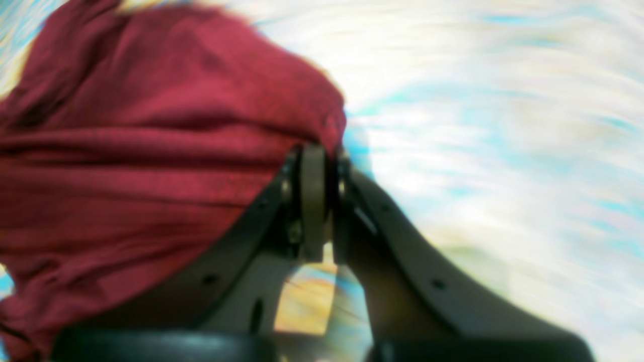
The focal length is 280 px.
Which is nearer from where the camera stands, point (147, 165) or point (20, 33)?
point (147, 165)

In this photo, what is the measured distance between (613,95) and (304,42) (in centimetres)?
18.2

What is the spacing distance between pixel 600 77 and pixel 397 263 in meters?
0.173

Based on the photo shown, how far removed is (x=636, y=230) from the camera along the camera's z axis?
130mm

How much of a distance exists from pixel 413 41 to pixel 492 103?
63 millimetres

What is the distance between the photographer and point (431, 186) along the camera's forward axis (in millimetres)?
156

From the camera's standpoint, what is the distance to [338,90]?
171 mm

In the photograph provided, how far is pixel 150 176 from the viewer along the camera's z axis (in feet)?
0.543

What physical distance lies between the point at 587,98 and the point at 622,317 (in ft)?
0.359

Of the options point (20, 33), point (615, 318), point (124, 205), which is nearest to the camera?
point (615, 318)

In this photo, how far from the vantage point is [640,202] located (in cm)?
13.1

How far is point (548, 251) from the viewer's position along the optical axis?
0.449 ft

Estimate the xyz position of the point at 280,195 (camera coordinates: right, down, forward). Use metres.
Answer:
(-0.013, 0.004, 0.089)

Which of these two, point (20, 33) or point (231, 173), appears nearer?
point (231, 173)

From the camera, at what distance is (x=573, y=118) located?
0.145 m

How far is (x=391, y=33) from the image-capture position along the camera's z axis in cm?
18.0

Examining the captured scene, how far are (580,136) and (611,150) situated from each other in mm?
15

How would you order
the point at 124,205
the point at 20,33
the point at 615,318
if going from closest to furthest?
the point at 615,318, the point at 124,205, the point at 20,33

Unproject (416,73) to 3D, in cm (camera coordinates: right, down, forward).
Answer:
(5.9, -6.8, 17.1)

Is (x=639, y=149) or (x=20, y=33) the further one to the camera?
(x=20, y=33)

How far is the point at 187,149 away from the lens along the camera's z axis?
16.3 cm

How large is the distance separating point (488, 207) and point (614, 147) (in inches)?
2.68

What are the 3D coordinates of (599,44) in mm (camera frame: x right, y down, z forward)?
(153, -76, 148)
